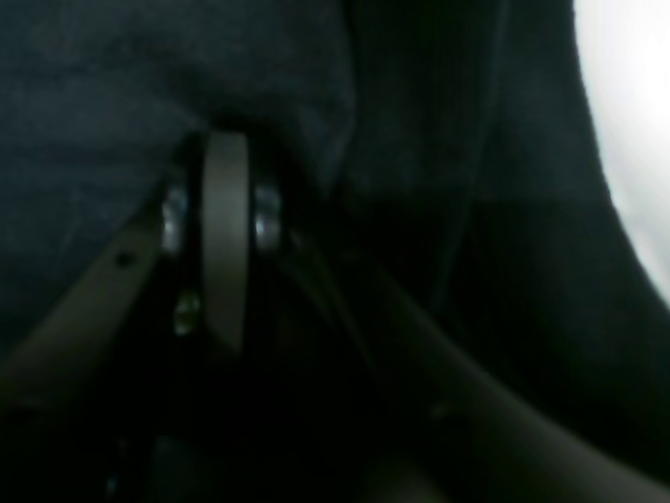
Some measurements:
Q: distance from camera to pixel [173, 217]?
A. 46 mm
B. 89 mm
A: B
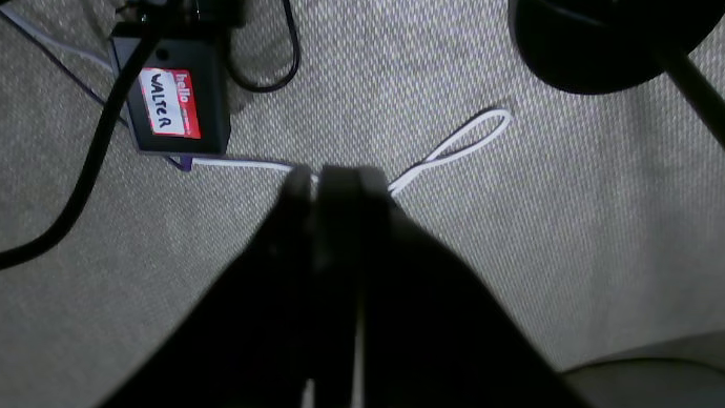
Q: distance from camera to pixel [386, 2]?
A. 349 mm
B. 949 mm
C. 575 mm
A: C
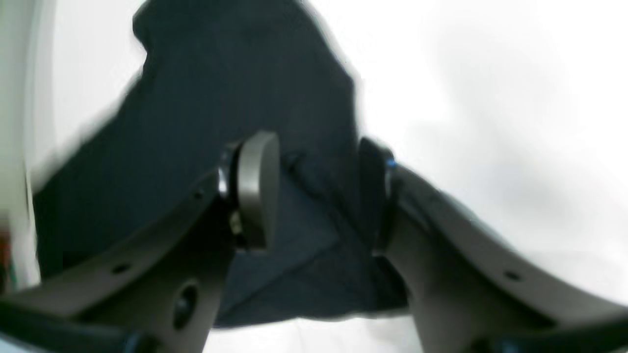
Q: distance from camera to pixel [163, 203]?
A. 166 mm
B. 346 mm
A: B
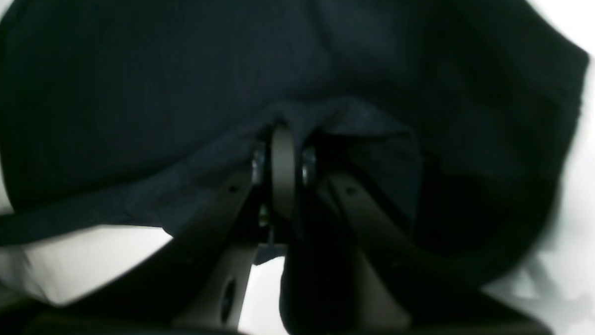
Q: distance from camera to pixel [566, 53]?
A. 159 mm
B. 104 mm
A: B
